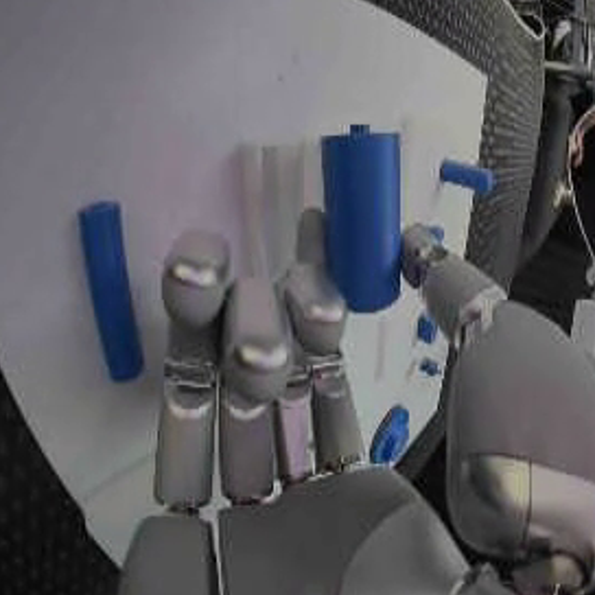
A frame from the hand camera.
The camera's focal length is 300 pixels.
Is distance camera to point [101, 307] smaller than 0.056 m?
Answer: No.
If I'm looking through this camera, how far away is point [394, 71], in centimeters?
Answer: Roughly 15.3 cm.
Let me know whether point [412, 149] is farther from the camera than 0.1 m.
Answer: Yes.
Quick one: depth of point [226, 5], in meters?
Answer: Estimated at 0.094 m.
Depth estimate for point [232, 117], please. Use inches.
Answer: It's about 4.4 in away.
